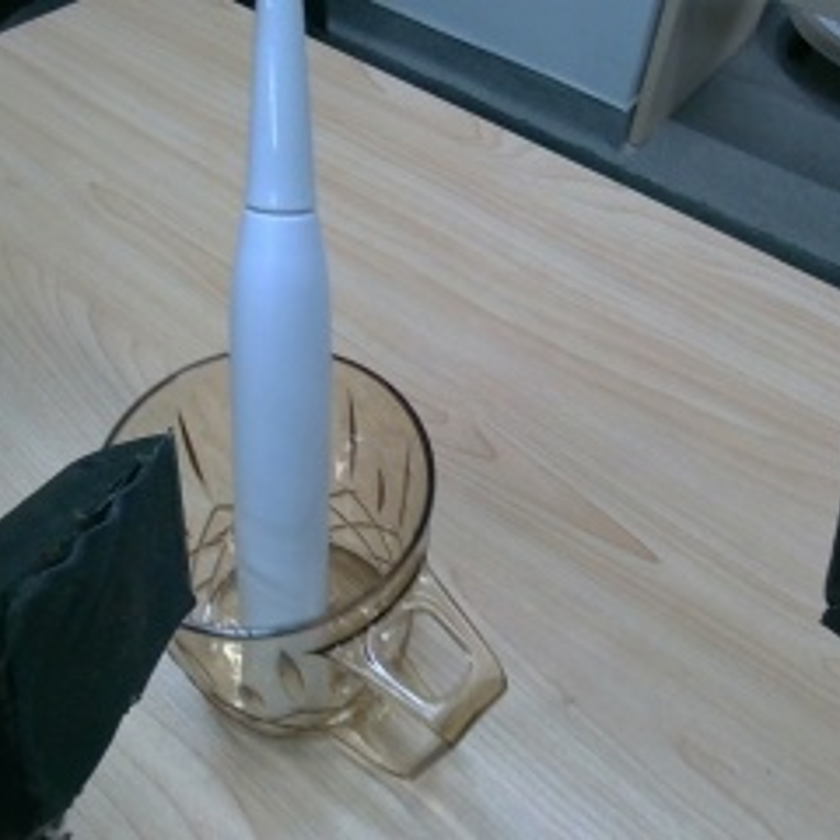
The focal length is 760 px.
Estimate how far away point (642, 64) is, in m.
1.340
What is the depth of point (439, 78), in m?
1.566
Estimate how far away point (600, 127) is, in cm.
145.7
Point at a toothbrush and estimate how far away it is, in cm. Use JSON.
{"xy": [281, 351], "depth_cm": 17.0}
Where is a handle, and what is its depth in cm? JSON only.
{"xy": [439, 673], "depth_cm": 24.9}
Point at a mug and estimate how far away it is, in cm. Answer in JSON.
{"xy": [379, 477], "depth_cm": 22.3}
